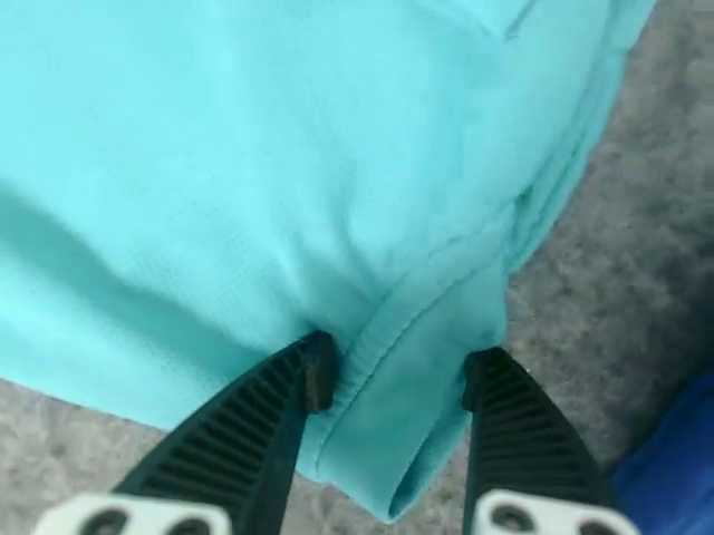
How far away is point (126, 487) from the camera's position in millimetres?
79

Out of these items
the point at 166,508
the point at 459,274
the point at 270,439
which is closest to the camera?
the point at 166,508

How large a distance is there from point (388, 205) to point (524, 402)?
5.3cm

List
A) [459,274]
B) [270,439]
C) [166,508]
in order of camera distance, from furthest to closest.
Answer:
[459,274], [270,439], [166,508]

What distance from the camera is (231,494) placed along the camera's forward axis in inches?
3.24

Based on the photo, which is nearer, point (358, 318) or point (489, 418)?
point (489, 418)

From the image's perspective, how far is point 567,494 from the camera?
80 mm

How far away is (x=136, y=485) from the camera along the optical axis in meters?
0.08

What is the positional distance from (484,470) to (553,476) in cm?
1.1

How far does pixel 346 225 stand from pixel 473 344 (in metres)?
0.04

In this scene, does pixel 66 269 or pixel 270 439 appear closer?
pixel 270 439

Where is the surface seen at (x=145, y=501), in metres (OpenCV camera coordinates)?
(-0.033, 0.035, 0.075)

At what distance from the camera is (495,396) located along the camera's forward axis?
0.339 ft

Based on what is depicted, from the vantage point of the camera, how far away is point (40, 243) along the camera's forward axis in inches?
4.80

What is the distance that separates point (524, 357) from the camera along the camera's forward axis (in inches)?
5.48

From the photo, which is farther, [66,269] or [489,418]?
[66,269]

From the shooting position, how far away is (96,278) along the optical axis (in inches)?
4.96

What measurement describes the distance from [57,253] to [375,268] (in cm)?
7.8

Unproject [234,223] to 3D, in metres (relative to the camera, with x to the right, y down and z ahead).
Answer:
(-0.033, -0.011, 0.123)

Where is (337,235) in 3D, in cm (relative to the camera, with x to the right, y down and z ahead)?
(-0.7, -0.8, 12.3)

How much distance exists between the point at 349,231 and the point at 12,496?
0.14 meters

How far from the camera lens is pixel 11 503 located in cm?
15.5
